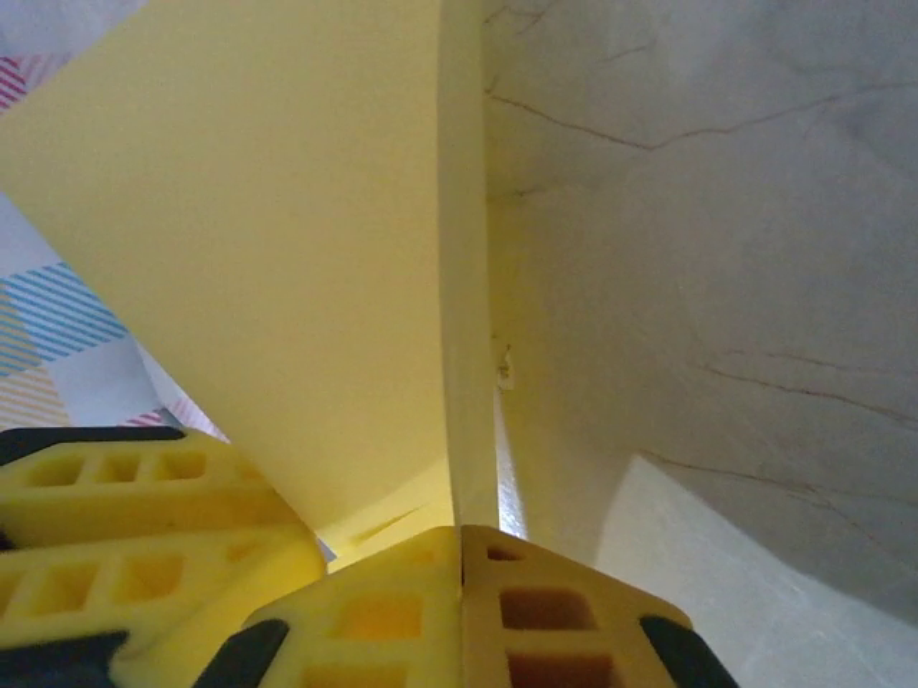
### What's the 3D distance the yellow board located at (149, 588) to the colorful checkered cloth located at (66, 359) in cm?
55.5

